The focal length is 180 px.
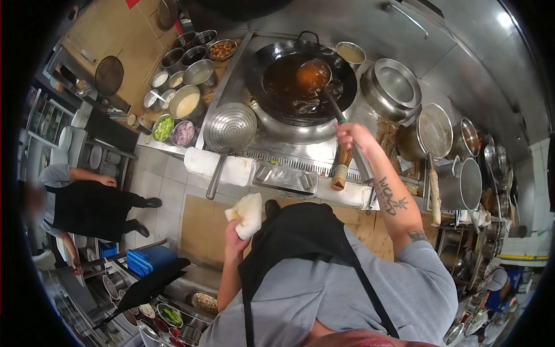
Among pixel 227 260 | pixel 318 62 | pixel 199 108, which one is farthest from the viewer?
pixel 199 108

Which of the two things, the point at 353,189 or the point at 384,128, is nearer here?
the point at 353,189

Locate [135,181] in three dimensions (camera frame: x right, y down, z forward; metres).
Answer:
(-1.535, 0.101, 1.255)

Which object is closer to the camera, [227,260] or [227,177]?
[227,260]

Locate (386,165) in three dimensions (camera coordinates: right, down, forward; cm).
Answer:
(23.2, -1.4, 38.7)

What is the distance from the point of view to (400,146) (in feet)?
2.60

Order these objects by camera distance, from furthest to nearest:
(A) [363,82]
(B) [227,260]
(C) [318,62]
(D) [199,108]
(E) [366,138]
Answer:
(A) [363,82] > (D) [199,108] > (C) [318,62] > (B) [227,260] > (E) [366,138]

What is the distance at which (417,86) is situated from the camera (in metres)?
0.72

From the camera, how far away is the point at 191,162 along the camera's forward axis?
65.6 cm

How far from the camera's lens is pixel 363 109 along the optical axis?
81.0 cm

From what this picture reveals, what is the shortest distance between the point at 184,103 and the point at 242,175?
1.493ft

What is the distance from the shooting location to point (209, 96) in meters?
0.76

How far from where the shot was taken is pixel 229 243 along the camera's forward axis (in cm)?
50.0

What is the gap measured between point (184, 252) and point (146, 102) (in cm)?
121.1

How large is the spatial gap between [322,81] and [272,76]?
8.08 inches

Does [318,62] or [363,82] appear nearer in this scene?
[318,62]

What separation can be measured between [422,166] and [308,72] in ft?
2.53

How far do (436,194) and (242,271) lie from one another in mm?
640

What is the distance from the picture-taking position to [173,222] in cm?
131.7

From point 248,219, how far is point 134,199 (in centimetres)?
150.2

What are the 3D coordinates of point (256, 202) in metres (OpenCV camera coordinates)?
(-0.115, 0.105, 0.588)

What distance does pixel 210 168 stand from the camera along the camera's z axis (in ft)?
2.16

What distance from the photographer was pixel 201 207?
1.36m
